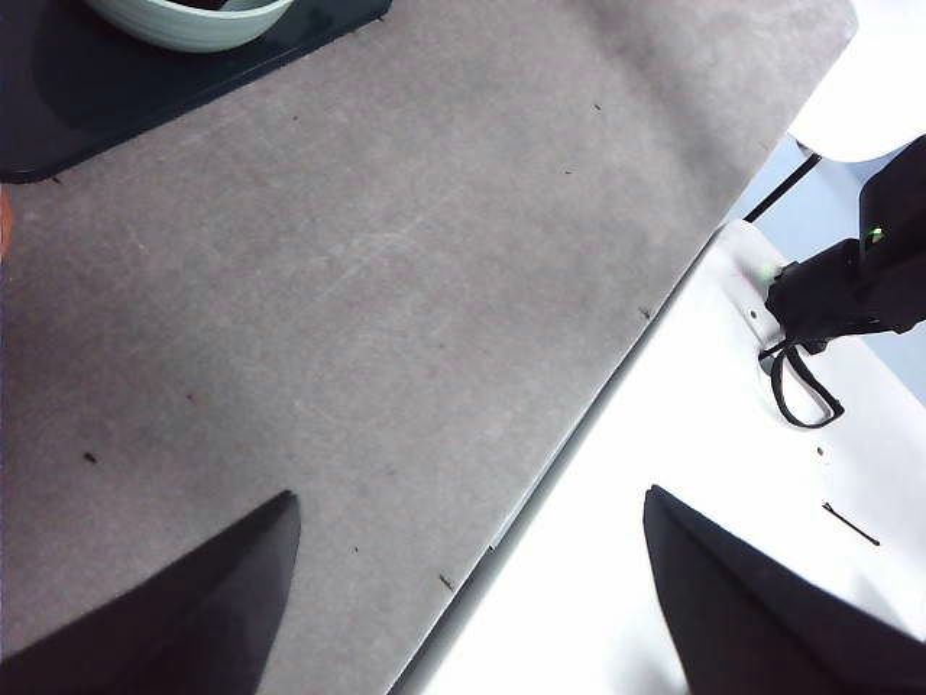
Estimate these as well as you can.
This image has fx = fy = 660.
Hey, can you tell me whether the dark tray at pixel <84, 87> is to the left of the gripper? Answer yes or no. yes
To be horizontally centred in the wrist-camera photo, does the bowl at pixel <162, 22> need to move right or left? right
